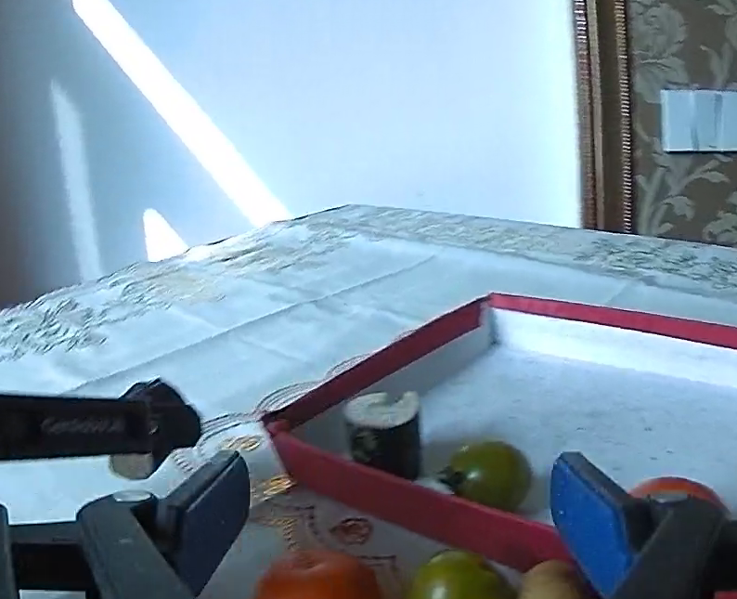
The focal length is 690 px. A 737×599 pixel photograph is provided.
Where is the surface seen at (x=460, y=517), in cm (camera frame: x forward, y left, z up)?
(24.4, -3.3, -8.0)

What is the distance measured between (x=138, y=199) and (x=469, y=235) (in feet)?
1.928

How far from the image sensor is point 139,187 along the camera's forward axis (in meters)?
1.054

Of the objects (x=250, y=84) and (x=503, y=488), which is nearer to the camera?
(x=503, y=488)

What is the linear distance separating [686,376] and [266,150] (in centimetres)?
79.1

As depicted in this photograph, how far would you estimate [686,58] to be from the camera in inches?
34.10

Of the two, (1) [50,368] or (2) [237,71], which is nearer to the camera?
(1) [50,368]

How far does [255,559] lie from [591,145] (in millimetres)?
800

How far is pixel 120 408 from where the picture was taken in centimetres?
20.5

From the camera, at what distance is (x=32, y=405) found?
17.7cm

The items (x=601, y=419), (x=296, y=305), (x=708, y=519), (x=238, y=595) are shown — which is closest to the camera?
(x=708, y=519)

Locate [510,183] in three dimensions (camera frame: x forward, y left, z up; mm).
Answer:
(988, -207, 170)

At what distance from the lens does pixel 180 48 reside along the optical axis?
0.986 m

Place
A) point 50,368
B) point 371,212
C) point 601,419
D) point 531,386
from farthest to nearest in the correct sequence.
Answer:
point 371,212, point 50,368, point 531,386, point 601,419

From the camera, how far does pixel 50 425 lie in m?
0.182

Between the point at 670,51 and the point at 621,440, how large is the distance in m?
0.755

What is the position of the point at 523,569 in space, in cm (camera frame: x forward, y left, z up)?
(23.4, -5.6, -9.8)

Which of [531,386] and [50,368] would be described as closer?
[531,386]

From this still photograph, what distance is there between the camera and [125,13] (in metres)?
0.974

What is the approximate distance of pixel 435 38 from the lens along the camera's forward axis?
0.938m

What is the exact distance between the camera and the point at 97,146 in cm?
103.8

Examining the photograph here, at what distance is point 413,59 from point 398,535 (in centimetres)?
81.4

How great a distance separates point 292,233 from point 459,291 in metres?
0.300
